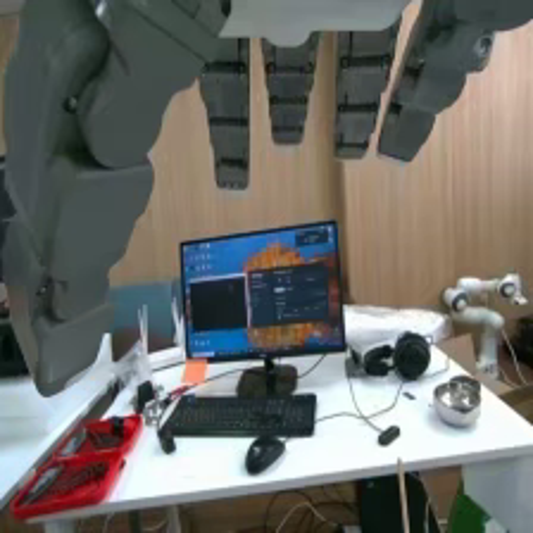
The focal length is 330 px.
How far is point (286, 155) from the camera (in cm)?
274.1
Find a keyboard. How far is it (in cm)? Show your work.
Position in the image: (193, 415)
Edge pixels: (172, 416), (315, 416)
Size in pixels = 315 − 172 = 143 px
Physical size ≈ 43.2 cm
Distance from the camera = focal length × physical size ÷ size in pixels = 330 × 43.2 ÷ 143 = 99.7 cm
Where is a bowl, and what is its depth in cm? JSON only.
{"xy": [458, 403], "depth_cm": 81.0}
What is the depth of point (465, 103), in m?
2.567
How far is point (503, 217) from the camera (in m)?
2.652
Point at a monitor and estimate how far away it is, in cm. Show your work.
Position in the image: (270, 296)
Edge pixels: (184, 311), (340, 300)
Size in pixels = √((340 − 184)² + (311 − 300)²) = 156 px
Physical size ≈ 53.9 cm
Distance from the camera = focal length × physical size ÷ size in pixels = 330 × 53.9 ÷ 156 = 114.0 cm
